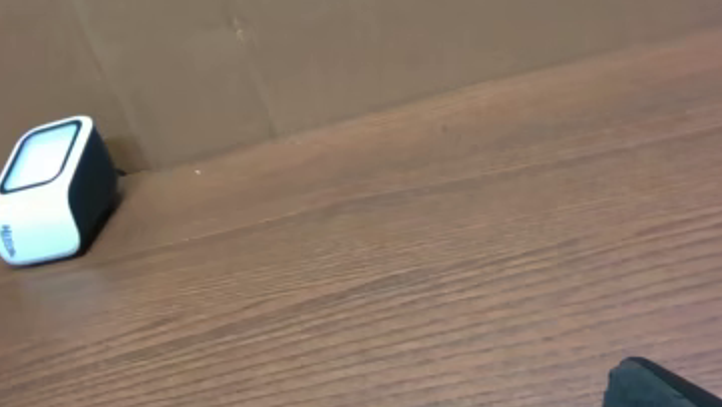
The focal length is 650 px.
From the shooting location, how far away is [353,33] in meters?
0.60

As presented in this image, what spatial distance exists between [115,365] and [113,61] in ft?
1.09

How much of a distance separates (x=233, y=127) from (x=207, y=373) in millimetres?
324

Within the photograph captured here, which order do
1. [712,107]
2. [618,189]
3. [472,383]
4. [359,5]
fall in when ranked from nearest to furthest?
[472,383]
[618,189]
[712,107]
[359,5]

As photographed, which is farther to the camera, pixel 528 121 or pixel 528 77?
pixel 528 77

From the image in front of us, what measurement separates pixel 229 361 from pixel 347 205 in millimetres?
163

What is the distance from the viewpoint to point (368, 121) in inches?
24.65

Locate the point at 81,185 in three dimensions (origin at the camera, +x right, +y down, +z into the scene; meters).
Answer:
(-0.251, -0.016, 0.562)

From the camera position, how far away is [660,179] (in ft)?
1.40

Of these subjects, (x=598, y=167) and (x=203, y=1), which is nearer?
(x=598, y=167)

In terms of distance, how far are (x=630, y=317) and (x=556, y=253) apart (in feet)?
0.21

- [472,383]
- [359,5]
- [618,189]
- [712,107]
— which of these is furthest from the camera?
[359,5]

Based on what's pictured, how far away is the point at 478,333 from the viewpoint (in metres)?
0.36

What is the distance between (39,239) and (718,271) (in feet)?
1.65

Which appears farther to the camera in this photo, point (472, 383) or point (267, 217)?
point (267, 217)

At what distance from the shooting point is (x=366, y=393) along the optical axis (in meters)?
0.34

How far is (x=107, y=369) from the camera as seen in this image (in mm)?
417

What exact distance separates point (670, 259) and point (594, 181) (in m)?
0.09

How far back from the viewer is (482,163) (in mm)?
502

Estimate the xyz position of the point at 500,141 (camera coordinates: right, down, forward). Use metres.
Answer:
(0.108, -0.050, 0.521)

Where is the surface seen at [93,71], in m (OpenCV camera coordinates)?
(-0.271, -0.134, 0.629)

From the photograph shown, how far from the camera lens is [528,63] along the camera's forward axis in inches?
23.82

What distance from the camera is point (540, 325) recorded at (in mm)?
351
